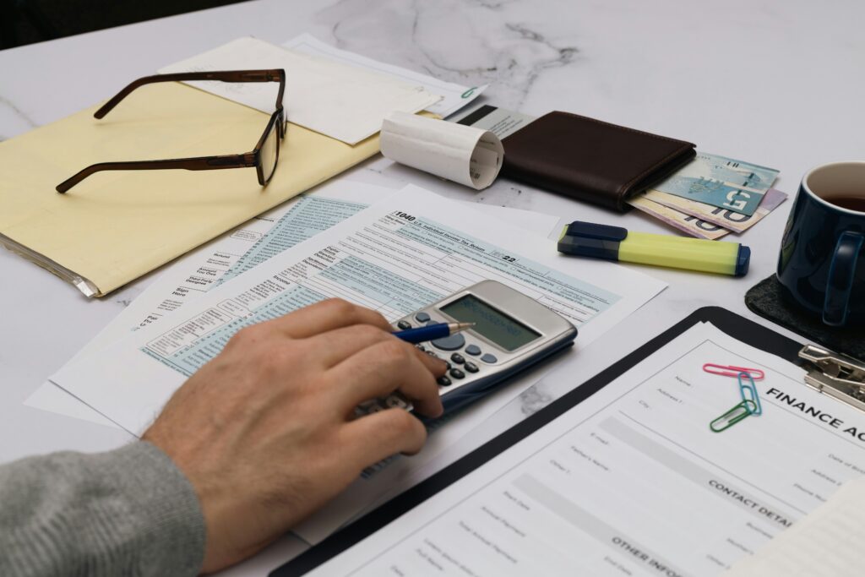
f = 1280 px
[request] how big is the brown leather wallet at (591, 158) lengthwise
Use cm.
[reply] 11.6 centimetres
[request] what length is the yellow highlighter at (654, 248)
Use cm.
[reply] 11.1 centimetres
[request] The eyeglasses at (244, 160): how long? Use cm.
[reply] 15.5 centimetres
[request] Depth check: which is nearer the camera, the calculator at (483, 343) or the eyeglasses at (244, 160)?
[reply] the calculator
